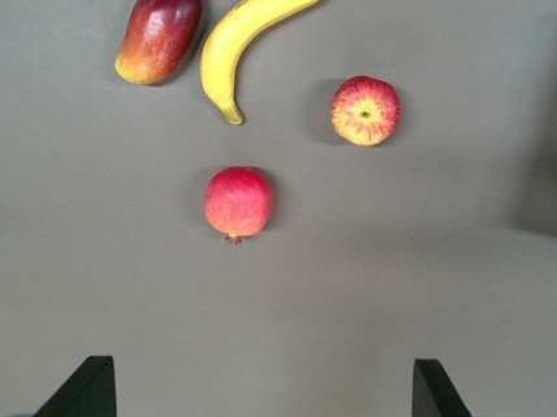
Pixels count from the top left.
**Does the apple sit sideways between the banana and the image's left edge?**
No

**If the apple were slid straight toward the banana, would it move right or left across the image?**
Left

